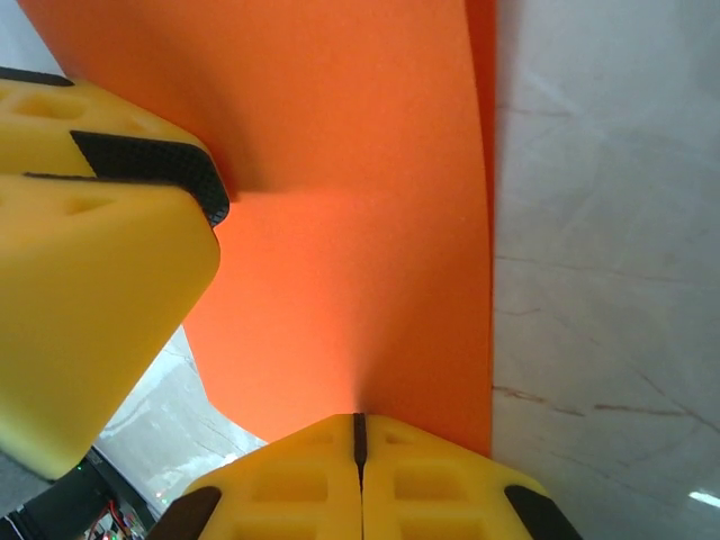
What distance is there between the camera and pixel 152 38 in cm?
7.3

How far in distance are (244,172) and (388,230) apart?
30 millimetres

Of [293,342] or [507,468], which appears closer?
[507,468]

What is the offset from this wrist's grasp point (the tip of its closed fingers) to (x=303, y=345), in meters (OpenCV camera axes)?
(-0.012, -0.019, 0.000)

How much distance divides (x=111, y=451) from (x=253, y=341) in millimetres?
351

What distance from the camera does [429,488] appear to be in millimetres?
71

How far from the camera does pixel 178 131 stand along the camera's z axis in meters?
0.079

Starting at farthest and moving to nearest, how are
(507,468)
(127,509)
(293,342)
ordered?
(127,509) > (293,342) > (507,468)

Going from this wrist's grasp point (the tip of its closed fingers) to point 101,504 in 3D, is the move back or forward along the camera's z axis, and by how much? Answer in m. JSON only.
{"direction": "forward", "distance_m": 0.336}

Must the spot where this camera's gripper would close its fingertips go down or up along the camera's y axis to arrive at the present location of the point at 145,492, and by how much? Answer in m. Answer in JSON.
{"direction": "down", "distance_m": 0.143}

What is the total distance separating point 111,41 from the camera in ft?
0.260

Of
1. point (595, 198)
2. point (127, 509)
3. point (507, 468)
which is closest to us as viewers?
point (595, 198)

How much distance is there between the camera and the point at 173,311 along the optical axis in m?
0.066

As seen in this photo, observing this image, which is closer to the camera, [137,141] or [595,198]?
[595,198]

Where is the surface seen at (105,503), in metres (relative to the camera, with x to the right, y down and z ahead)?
(-0.246, 0.228, 0.431)

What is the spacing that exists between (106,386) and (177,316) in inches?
0.52

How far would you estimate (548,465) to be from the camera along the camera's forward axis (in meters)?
0.066

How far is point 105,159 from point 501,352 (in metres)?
0.070

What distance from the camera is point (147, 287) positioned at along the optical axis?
0.061 meters

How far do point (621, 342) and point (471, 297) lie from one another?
0.019 metres

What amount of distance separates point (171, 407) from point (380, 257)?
0.158m

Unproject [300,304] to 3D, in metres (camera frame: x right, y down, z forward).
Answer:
(-0.010, 0.006, 0.086)

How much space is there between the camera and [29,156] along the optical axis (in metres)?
0.070

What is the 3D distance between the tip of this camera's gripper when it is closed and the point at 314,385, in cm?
1.5

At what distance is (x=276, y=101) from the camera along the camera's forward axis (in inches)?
2.57

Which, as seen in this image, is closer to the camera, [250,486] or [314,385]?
[250,486]

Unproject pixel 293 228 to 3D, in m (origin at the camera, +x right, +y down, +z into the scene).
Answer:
(-0.011, -0.007, 0.077)
